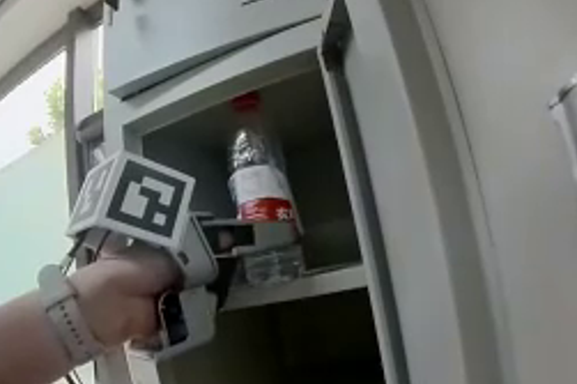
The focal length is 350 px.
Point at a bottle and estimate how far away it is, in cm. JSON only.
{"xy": [258, 169], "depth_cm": 36.7}
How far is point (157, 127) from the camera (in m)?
0.385
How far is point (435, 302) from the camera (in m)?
0.162
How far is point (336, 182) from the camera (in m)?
0.695
